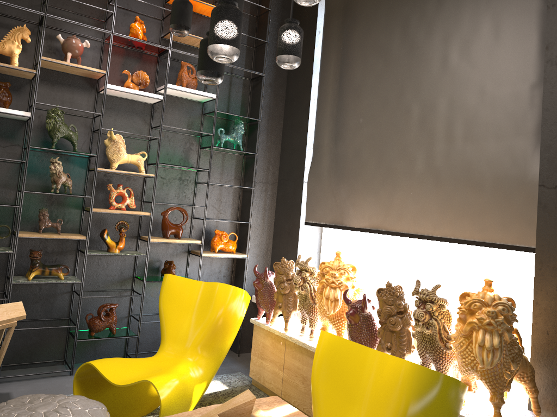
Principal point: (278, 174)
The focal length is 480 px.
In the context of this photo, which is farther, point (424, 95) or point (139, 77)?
point (139, 77)

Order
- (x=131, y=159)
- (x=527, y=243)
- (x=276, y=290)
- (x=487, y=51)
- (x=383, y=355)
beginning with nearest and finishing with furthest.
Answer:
(x=383, y=355) → (x=527, y=243) → (x=487, y=51) → (x=276, y=290) → (x=131, y=159)

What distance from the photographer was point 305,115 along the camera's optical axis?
184 inches

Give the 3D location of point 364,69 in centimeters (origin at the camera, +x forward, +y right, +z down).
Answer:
(404, 72, -87)

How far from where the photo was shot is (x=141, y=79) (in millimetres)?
4185

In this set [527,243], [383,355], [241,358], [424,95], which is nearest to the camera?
[383,355]

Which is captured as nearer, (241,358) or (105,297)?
(105,297)

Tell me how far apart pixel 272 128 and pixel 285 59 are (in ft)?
56.8

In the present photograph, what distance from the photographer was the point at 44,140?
3.89 meters

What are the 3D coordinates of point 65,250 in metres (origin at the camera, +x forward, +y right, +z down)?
(3.96, -1.76, 0.63)

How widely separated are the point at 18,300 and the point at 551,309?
12.1 feet

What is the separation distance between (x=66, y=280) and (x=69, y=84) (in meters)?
1.60

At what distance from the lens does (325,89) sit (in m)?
4.47

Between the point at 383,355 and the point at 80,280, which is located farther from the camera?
the point at 80,280

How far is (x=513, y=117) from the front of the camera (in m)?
2.92

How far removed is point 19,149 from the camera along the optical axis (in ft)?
12.4

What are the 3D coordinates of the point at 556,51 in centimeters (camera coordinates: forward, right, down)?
(253, 146, -64)

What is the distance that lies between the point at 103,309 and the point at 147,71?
2103mm

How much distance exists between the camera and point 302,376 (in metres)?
3.31

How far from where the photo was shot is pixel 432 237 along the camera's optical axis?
10.8 ft

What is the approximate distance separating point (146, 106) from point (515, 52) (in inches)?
118

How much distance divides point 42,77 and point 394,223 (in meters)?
3.01

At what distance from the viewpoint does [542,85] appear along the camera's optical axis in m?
2.81
